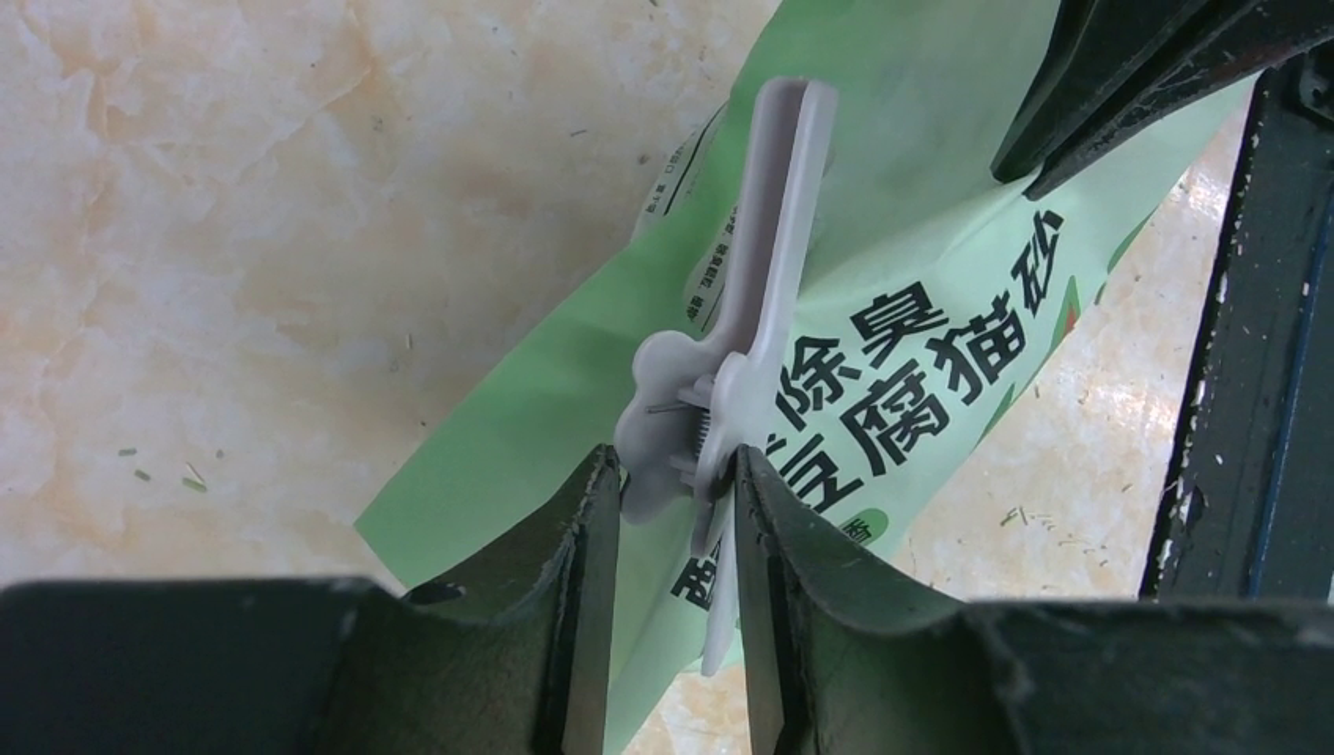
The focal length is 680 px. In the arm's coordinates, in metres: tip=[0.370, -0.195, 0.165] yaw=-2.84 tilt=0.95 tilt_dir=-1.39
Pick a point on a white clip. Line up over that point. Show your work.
White clip: at (697, 416)
Going straight down, the gripper lands at: (677, 465)
Error right in the picture ≈ 0.005 m
Error up in the picture ≈ 0.011 m
Picture right, in the arm's axes = (cos(yaw), sin(yaw)) = (cos(-2.84), sin(-2.84)) = (-0.955, -0.297)
Picture up, in the arm's axes = (-sin(yaw), cos(yaw)) = (0.297, -0.955)
Move = error right × picture right + error up × picture up = 0.005 × (-0.955, -0.297) + 0.011 × (0.297, -0.955) = (-0.002, -0.012) m
Goal = tip + move = (0.370, -0.195) + (-0.002, -0.012) = (0.368, -0.207) m
Length of the move = √((-0.002)² + (-0.012)²) = 0.012 m
Already lined up (within 0.02 m)? 0.012 < 0.02, so yes
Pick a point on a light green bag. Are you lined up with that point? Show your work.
Light green bag: at (957, 271)
Going straight down, the gripper lands at: (677, 465)
Error right in the picture ≈ 0.075 m
Error up in the picture ≈ 0.049 m
Picture right, in the arm's axes = (cos(yaw), sin(yaw)) = (cos(-2.84), sin(-2.84)) = (-0.955, -0.297)
Picture up, in the arm's axes = (-sin(yaw), cos(yaw)) = (0.297, -0.955)
Move = error right × picture right + error up × picture up = 0.075 × (-0.955, -0.297) + 0.049 × (0.297, -0.955) = (-0.057, -0.069) m
Goal = tip + move = (0.370, -0.195) + (-0.057, -0.069) = (0.313, -0.264) m
Length of the move = √((-0.057)² + (-0.069)²) = 0.089 m
Lined up (within 0.02 m)? 0.089 ≥ 0.02, so no
